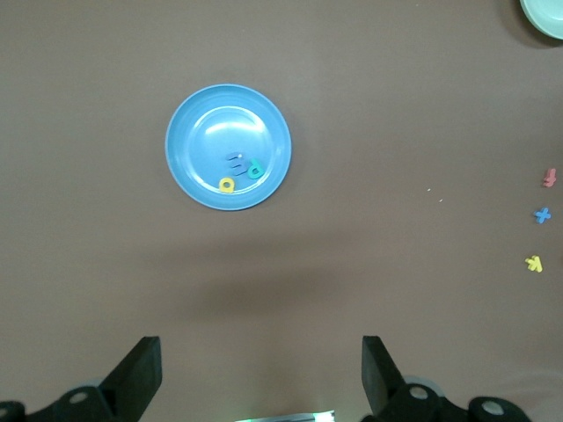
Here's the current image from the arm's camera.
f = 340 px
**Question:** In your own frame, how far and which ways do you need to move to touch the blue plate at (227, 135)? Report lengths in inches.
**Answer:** left by 3.3, up by 6.2, forward by 16.1

